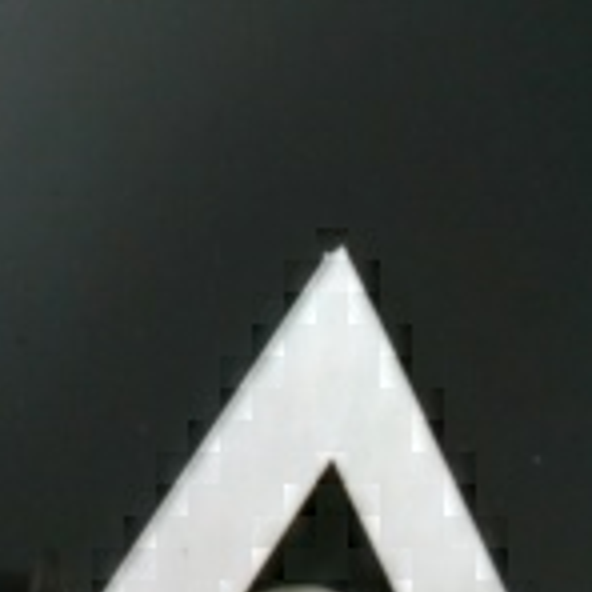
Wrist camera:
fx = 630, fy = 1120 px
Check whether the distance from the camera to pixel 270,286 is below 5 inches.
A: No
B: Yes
A
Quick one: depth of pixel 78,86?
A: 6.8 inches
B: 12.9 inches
A
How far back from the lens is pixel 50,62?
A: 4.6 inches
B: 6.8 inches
B
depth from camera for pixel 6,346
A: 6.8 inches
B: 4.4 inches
A
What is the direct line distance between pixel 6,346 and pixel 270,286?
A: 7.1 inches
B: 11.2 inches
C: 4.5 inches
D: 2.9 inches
D
